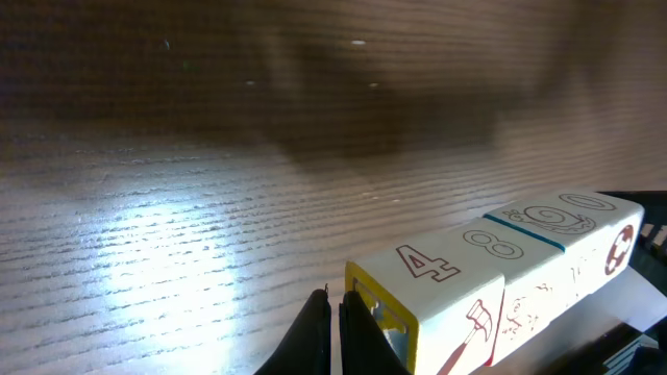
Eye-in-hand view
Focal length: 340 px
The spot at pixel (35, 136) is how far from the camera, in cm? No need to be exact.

Roughly 9 cm.

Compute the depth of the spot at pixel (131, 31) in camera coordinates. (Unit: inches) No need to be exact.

Roughly 4 in.

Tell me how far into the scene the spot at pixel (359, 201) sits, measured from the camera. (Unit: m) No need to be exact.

Roughly 0.16 m.

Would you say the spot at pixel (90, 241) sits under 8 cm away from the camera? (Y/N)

N.

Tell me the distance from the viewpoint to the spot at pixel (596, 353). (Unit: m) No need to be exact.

Roughly 0.41 m.

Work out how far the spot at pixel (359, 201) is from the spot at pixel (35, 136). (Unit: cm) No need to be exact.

Roughly 12 cm.

